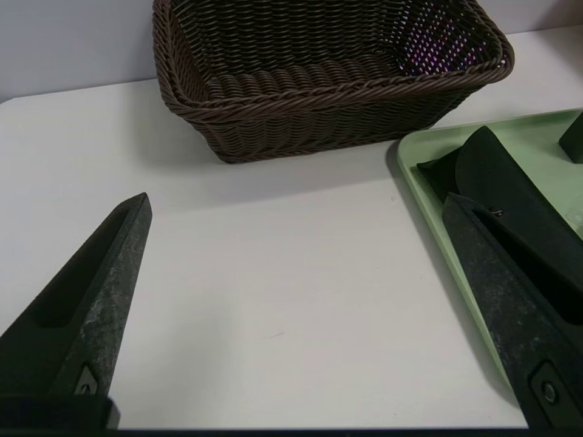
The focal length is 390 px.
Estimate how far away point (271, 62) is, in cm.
46.0
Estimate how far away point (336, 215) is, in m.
0.355
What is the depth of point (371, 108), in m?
0.337
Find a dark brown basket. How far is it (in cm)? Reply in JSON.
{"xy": [296, 76], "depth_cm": 45.3}
